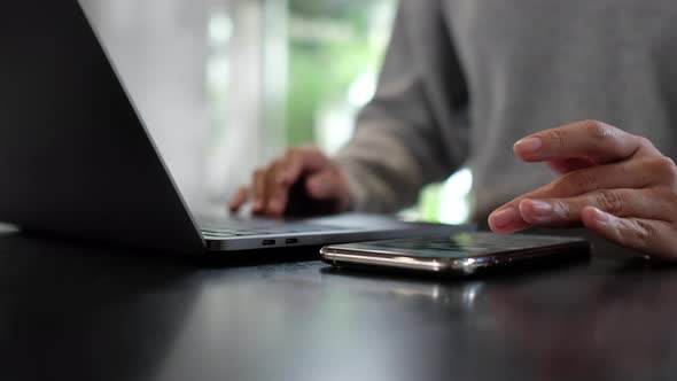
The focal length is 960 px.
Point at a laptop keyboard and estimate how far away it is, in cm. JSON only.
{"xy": [257, 227], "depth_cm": 63.2}
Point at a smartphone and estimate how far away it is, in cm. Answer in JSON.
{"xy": [456, 253], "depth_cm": 49.5}
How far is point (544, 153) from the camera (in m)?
0.545
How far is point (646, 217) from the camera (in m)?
0.560
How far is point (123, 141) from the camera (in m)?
0.492
